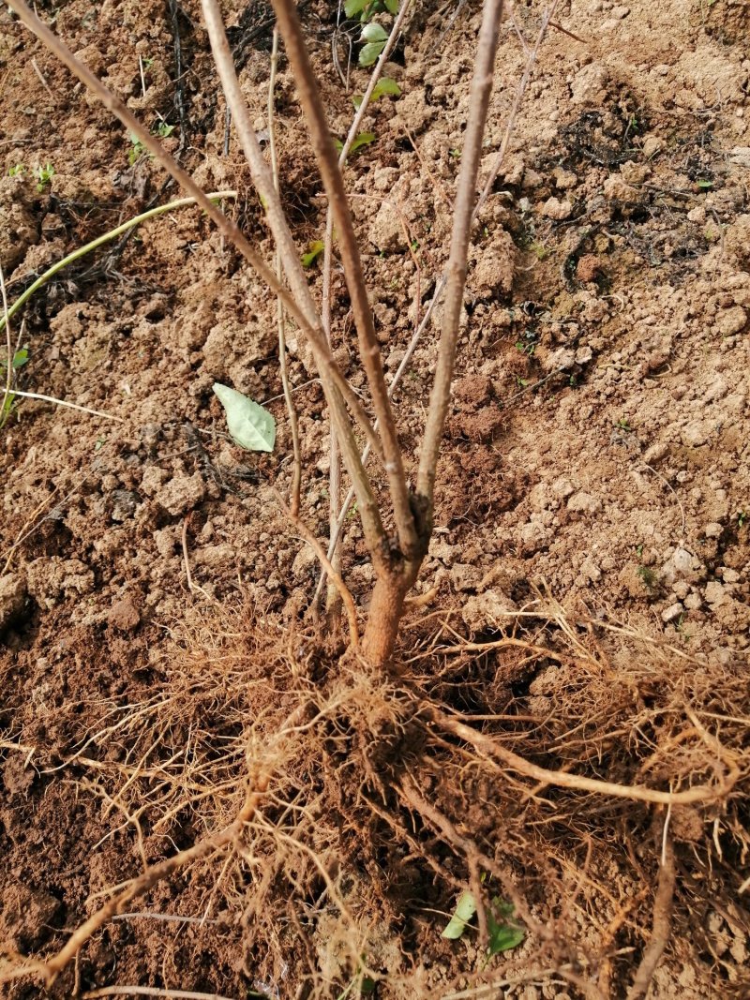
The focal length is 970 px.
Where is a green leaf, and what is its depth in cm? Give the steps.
Pixel: (246, 420)
Opposite edges: (216, 382), (271, 450)
Apparent span = √((271 − 216)² + (450 − 382)²) = 87 px
True span ≈ 7.2 cm
Distance from the camera = focal length × true span ÷ apparent span = 970 × 7.2 ÷ 87 = 80.3 cm
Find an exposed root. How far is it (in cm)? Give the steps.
Pixel: (581, 780)
Opposite edges: (431, 717), (722, 798)
Apparent span = √((722 − 431)² + (798 − 717)²) = 302 px
True span ≈ 19.5 cm
Distance from the camera = focal length × true span ÷ apparent span = 970 × 19.5 ÷ 302 = 62.6 cm
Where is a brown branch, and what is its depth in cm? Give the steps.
Pixel: (280, 305)
Opposite edges: (276, 33), (296, 513)
Apparent span = √((296 − 276)² + (513 − 33)²) = 480 px
True span ≈ 34.2 cm
Distance from the camera = focal length × true span ÷ apparent span = 970 × 34.2 ÷ 480 = 69.1 cm
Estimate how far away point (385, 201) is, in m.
0.860
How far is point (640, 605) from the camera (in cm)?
72.9
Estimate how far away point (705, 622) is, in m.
0.715
